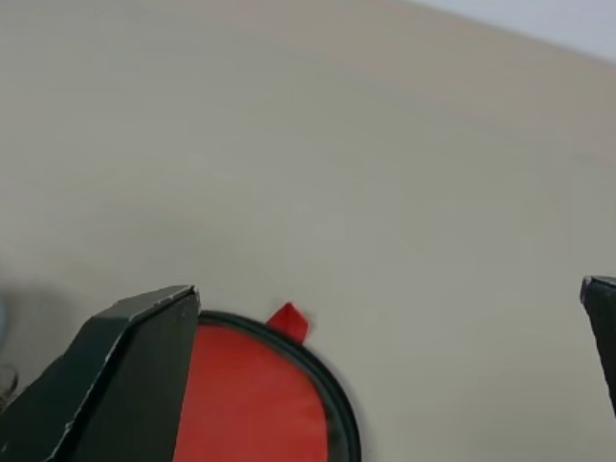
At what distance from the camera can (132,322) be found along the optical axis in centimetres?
7.8

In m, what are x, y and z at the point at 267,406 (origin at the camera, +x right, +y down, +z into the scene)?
(-0.019, 0.082, 0.273)

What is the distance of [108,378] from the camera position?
0.069 meters

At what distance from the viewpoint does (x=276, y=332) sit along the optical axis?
30.1cm

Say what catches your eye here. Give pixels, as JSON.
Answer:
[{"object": "case", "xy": [249, 461]}]

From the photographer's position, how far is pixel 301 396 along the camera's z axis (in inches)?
10.89

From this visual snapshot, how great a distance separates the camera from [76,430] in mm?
62

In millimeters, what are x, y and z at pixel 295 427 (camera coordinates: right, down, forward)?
(-6, 90, 266)

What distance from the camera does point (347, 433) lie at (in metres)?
0.265

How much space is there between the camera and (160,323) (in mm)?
85

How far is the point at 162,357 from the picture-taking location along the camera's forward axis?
0.278 feet
